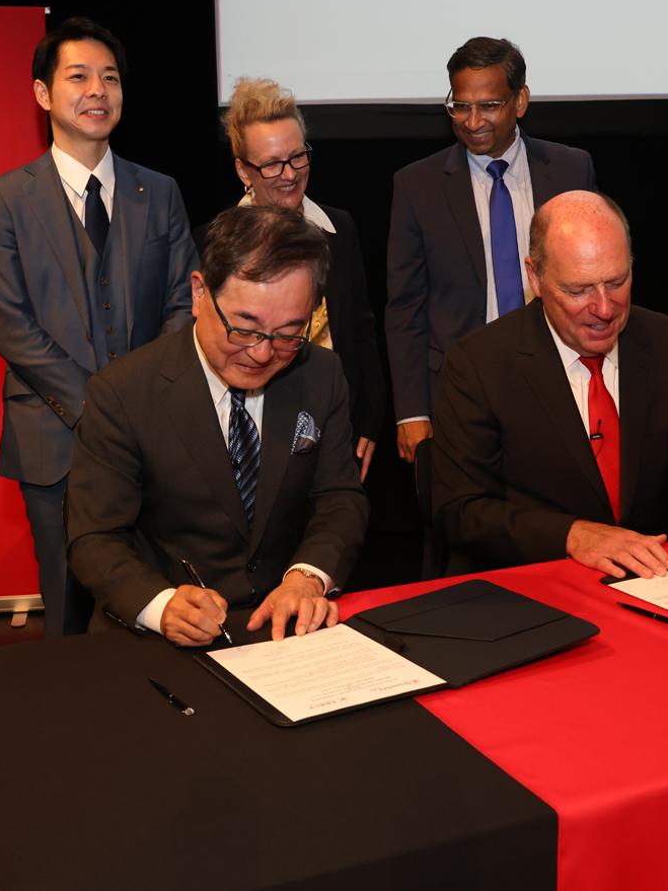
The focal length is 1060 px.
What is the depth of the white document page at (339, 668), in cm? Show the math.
Edges: (205, 654), (445, 683)
Actual span ≈ 34.3 cm
Span in pixels = √((445 − 205)² + (683 − 654)²) = 242 px
Depth = focal length × actual span / span in pixels = 1060 × 34.3 / 242 = 150.2 cm
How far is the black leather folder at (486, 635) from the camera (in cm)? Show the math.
Edges: (346, 622), (597, 633)
Actual span ≈ 38.9 cm
Span in pixels = √((597 − 346)² + (633 − 622)²) = 251 px
Depth = focal length × actual span / span in pixels = 1060 × 38.9 / 251 = 164.3 cm
